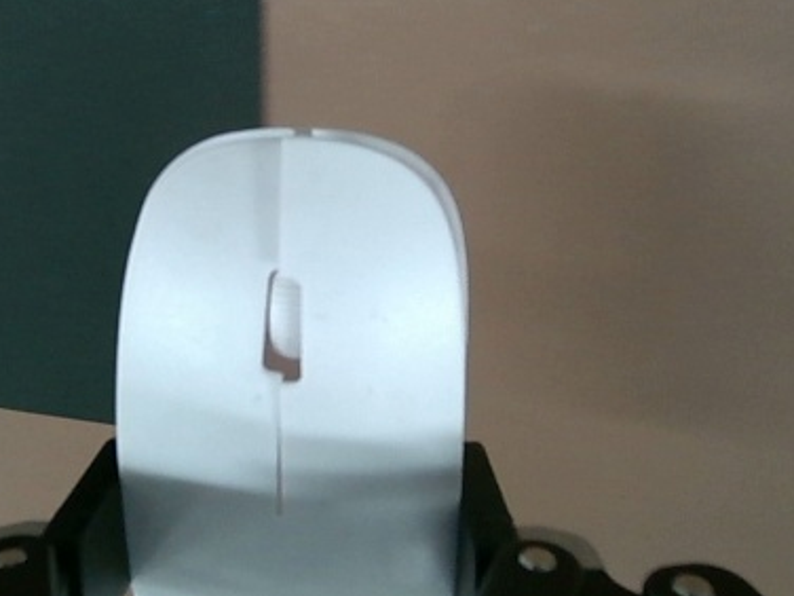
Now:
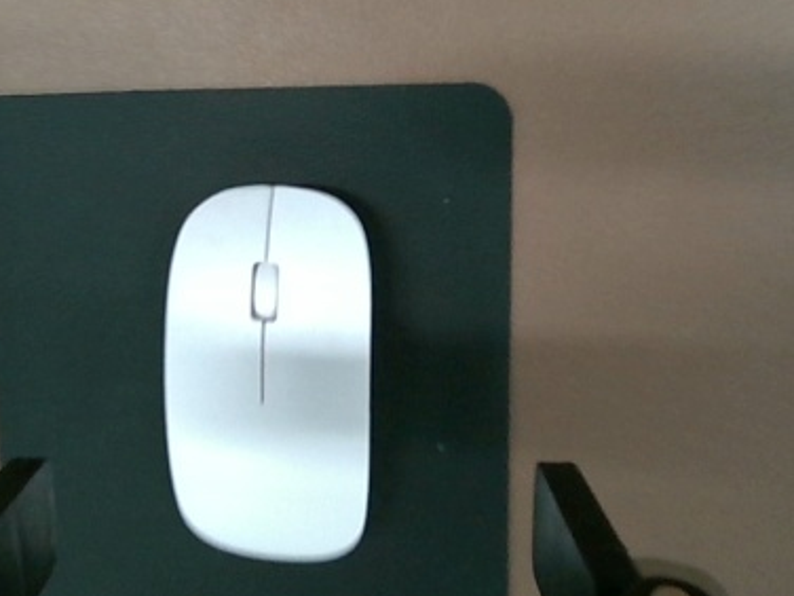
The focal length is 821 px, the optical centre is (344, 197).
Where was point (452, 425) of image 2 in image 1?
hidden
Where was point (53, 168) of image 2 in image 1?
out of view
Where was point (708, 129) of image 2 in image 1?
out of view
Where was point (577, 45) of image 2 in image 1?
out of view
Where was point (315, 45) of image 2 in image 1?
out of view
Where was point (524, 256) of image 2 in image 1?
[274, 58]
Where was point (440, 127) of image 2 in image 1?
out of view
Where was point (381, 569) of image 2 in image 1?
hidden
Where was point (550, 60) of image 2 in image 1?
out of view
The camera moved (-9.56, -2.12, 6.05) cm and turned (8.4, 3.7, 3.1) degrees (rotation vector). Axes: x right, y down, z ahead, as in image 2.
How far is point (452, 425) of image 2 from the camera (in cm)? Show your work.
Match in image 1: hidden, so can't triangulate
Depth ≈ 24.0 cm
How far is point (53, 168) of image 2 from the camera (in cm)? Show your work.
Match in image 1: out of view, so can't triangulate
Depth ≈ 24.4 cm
